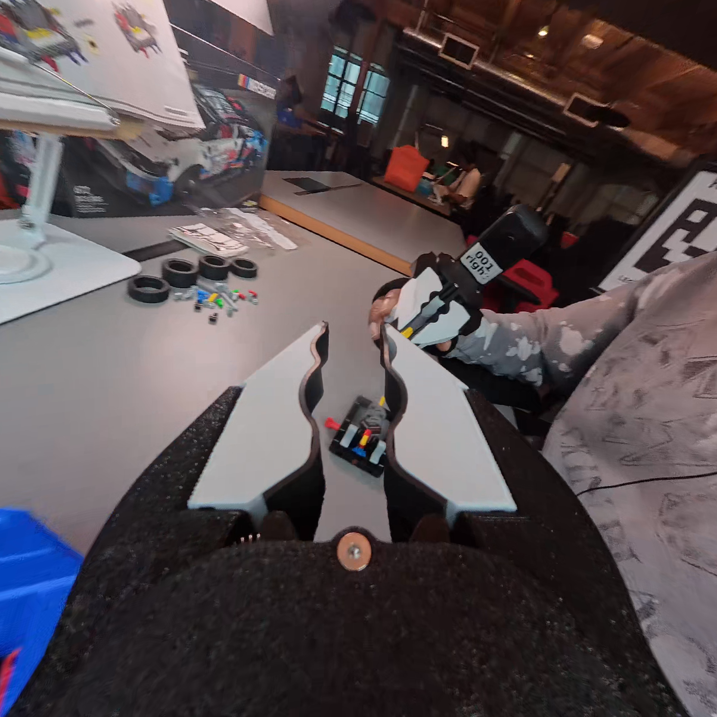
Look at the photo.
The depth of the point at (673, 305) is 0.312m.
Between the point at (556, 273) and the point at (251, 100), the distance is 1.197m.
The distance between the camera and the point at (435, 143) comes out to 4.372m.
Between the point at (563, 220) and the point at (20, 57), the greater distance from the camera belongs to the point at (563, 220).
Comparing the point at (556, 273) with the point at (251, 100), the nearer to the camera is the point at (251, 100).
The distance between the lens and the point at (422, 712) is 0.037m.
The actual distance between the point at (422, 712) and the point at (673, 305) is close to 0.431m.
